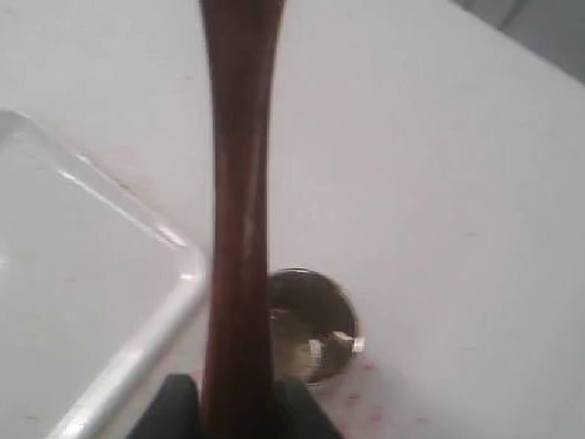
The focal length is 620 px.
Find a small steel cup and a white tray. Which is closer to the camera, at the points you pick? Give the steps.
Small steel cup: at (317, 341), depth ≈ 35.7 cm
White tray: at (16, 291), depth ≈ 40.6 cm
Compare the depths: 35.7 < 40.6
Closer: small steel cup
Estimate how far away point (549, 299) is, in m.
0.457
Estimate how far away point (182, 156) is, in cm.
46.0
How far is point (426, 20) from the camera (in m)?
0.545
